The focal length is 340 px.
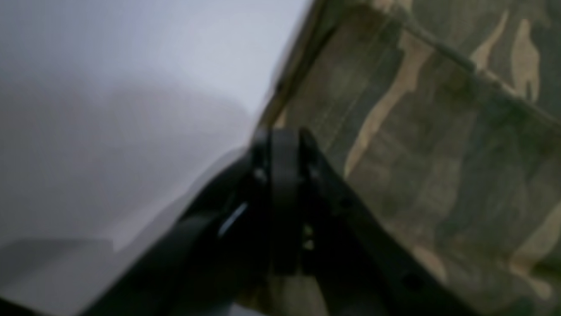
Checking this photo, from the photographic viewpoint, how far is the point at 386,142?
5.00 inches

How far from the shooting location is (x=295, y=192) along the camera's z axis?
96 mm

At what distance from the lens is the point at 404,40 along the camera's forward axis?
0.130 meters

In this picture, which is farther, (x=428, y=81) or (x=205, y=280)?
(x=428, y=81)

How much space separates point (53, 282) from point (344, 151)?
11.4 cm

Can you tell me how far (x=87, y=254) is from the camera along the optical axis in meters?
0.122

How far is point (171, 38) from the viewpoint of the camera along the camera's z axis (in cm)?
13.2

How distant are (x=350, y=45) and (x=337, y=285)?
0.289 ft

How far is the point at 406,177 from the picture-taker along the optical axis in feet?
0.415

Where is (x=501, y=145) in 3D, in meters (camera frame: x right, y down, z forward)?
(0.083, -0.005, 0.129)

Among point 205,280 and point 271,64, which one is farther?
point 271,64

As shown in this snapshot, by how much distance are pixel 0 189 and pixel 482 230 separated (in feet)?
0.580

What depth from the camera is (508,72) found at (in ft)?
0.442

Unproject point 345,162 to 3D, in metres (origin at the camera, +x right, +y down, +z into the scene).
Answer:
(0.024, 0.002, 0.125)

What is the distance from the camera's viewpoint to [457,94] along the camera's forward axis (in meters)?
0.130

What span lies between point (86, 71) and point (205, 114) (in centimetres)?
4.7

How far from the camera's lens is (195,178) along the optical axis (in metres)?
0.126

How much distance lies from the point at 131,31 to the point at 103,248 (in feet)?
0.267

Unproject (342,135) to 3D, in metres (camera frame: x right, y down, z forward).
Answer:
(0.023, -0.008, 0.126)

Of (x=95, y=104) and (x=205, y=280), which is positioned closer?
(x=205, y=280)

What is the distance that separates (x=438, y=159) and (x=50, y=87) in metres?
0.147
